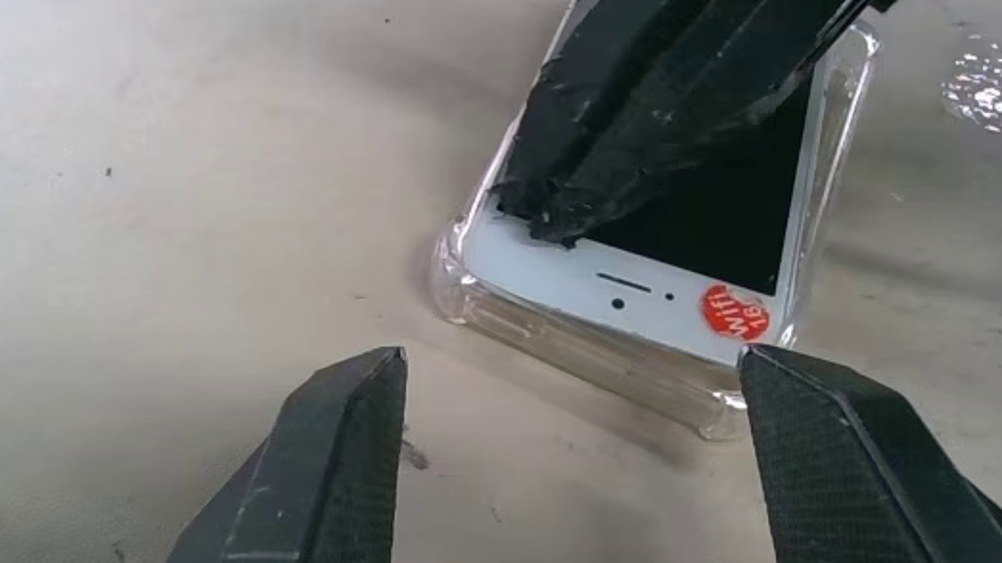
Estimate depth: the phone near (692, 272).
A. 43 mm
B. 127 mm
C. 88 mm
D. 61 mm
B
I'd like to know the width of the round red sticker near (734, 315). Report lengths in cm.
1.1 cm
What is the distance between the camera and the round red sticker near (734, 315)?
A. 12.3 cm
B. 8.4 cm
A
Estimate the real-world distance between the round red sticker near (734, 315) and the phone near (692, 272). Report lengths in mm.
10 mm
